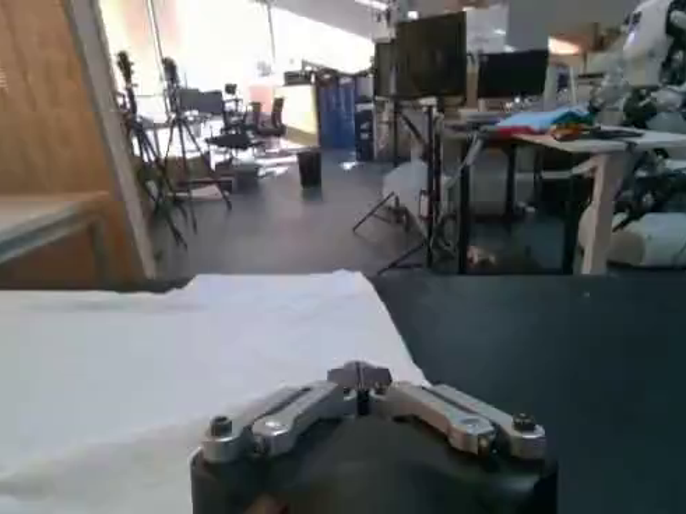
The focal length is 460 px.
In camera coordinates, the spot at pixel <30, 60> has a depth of 1248 mm.
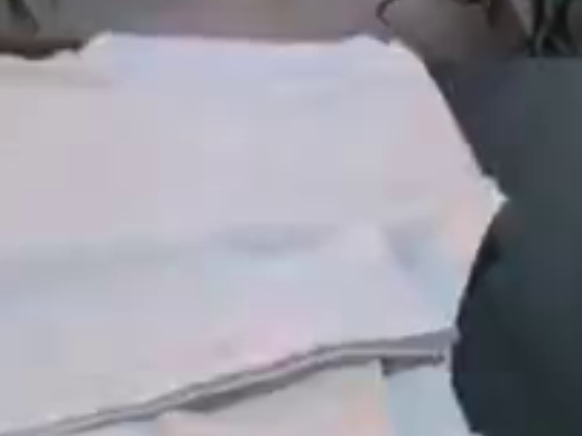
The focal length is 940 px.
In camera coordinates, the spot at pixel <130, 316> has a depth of 318 mm.
